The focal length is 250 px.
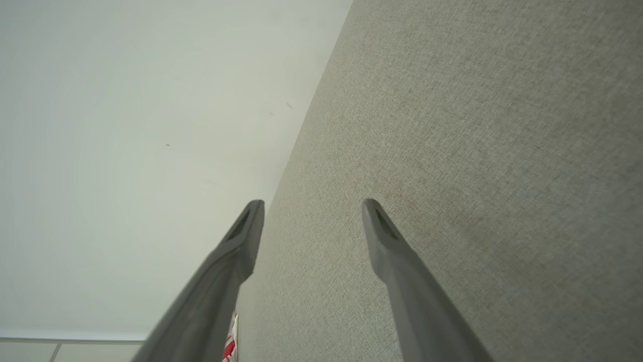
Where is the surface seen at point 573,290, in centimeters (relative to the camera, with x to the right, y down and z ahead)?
(10.0, 4.4, 9.2)

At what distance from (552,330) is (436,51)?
0.165m

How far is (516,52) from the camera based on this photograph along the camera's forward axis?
12.1 centimetres

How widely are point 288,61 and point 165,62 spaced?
244 millimetres

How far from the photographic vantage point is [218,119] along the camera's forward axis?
563 mm

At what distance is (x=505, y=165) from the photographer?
118 millimetres

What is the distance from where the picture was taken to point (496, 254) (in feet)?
0.383

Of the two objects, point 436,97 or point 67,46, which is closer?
point 436,97

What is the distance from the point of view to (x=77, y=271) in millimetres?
740

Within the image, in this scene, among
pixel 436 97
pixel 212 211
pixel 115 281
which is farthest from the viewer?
pixel 115 281

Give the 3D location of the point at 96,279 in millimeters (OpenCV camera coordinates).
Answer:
(-722, 324, 772)

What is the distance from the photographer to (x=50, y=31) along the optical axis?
0.416m

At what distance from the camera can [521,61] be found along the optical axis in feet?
0.387

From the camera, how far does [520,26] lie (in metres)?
0.120

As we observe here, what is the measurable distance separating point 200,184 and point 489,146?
660 mm

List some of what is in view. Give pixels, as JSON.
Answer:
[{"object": "garment", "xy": [229, 346]}]

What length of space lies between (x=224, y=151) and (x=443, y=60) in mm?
549

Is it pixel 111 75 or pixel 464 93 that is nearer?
pixel 464 93
